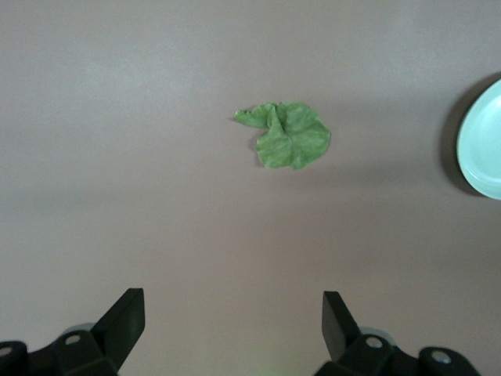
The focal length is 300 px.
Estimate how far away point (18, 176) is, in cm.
49.7
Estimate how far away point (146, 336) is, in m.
0.594
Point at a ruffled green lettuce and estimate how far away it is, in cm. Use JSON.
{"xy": [287, 135], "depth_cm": 46.4}
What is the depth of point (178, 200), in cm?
50.8
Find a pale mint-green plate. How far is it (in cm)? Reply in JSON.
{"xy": [484, 142], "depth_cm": 46.8}
